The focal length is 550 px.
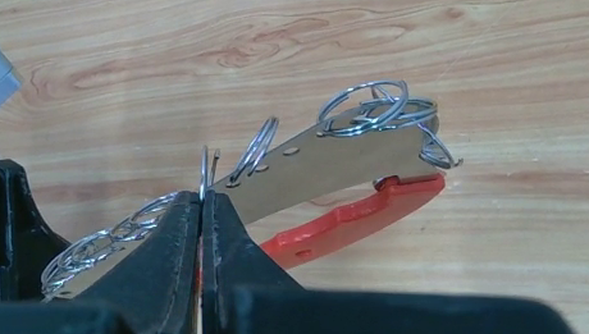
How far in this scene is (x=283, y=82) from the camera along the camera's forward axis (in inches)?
15.06

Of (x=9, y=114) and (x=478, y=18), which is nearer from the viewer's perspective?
(x=478, y=18)

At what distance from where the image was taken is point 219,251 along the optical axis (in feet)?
0.326

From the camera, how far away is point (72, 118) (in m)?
0.412

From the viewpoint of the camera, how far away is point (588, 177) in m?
0.328

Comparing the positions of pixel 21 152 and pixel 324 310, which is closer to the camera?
pixel 324 310

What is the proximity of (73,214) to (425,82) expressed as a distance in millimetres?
260

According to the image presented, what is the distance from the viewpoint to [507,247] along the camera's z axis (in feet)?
1.069

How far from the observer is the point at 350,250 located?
34.1 centimetres

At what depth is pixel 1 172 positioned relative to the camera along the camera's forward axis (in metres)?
0.255

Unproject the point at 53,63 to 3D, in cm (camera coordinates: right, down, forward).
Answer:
(-20.2, -8.7, 43.2)

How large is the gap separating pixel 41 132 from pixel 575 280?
37.0 cm

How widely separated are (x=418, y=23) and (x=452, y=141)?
0.084 metres

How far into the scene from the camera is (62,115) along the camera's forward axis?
415 mm

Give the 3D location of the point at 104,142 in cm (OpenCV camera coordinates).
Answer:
(-14.4, -1.8, 39.9)

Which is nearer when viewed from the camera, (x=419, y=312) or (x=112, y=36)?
(x=419, y=312)

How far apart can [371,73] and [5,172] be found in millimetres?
234

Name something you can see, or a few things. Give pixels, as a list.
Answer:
- red strip (347,220)
- keyring (350,132)
